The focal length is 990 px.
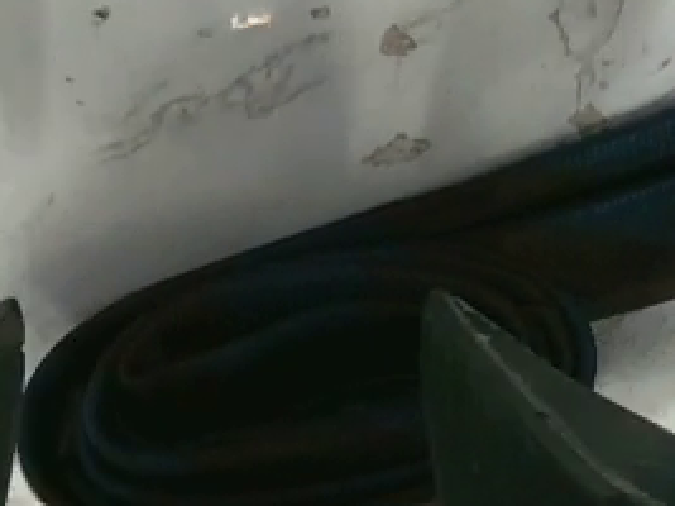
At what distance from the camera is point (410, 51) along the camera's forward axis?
5.93 inches

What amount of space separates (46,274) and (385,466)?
6.9 cm

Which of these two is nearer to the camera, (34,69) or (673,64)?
(34,69)

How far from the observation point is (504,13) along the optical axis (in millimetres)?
149

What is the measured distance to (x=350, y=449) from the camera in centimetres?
15.4

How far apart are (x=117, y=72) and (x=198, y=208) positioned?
0.117 feet

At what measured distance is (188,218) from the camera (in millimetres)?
170

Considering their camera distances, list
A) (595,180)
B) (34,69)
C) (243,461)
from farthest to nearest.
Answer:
(595,180)
(243,461)
(34,69)

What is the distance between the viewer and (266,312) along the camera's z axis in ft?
0.57

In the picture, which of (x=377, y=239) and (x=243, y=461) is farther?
(x=377, y=239)

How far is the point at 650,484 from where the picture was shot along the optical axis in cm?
8.3

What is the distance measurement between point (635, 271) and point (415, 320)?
0.05 meters

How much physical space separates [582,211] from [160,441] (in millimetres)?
84

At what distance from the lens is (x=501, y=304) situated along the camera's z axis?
0.17 m

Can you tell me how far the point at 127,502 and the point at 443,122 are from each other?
0.08m

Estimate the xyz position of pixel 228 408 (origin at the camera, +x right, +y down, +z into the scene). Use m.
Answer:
(-0.018, 0.026, 0.166)

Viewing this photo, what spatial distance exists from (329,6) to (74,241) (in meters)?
0.06

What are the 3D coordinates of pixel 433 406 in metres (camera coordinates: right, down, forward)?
(0.014, 0.023, 0.152)

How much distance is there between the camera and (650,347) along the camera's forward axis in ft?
0.84

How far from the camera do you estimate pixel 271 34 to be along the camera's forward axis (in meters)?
0.14

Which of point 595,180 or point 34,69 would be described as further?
point 595,180

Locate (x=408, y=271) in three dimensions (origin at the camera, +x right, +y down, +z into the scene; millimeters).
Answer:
(12, 3, 174)

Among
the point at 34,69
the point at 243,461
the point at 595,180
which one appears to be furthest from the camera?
the point at 595,180
